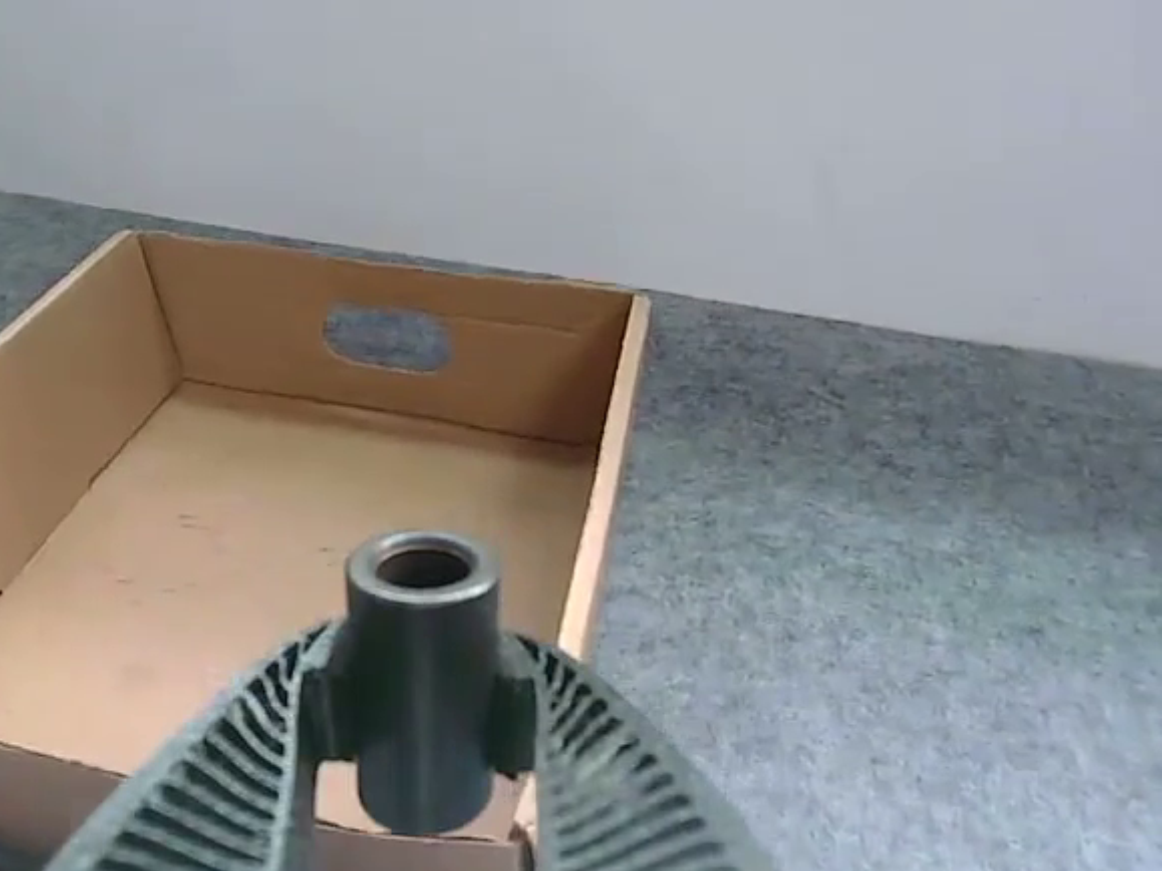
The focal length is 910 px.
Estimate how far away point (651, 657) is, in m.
0.27
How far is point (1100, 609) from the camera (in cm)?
28.4
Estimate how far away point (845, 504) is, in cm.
31.7
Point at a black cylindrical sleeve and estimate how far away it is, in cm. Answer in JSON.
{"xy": [422, 605], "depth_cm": 10.4}
